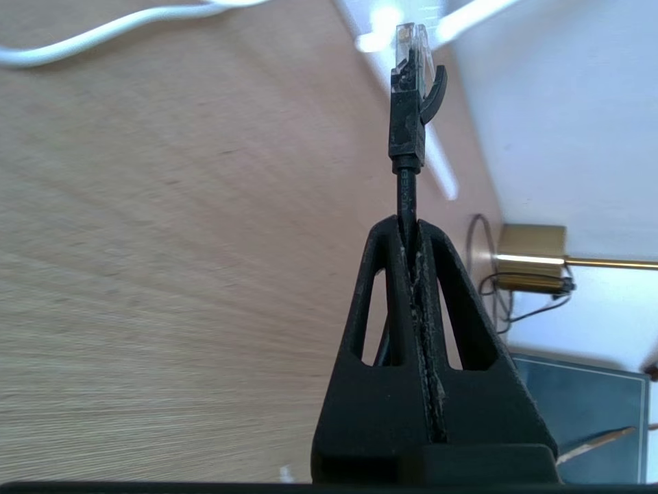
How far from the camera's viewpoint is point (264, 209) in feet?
0.556

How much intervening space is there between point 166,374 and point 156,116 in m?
0.088

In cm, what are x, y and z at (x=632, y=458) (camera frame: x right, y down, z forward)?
(49.9, 34.8, 68.3)

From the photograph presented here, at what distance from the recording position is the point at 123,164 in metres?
0.133

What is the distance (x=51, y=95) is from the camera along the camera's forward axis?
12.4 centimetres

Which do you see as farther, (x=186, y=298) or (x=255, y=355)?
(x=255, y=355)

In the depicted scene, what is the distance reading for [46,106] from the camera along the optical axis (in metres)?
0.124

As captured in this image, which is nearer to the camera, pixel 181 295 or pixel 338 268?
pixel 181 295

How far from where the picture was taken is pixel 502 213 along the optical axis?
69.2 centimetres

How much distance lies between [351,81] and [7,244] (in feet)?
0.508

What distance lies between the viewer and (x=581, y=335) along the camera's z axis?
2.542 feet

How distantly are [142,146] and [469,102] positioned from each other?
0.405 m

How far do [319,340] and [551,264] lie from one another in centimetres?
58.8

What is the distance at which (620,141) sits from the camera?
48.3cm

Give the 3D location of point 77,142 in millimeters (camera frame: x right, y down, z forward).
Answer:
(-68, -28, 127)

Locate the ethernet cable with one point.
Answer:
(405,130)

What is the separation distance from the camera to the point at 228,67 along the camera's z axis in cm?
15.0

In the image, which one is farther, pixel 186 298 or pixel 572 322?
pixel 572 322
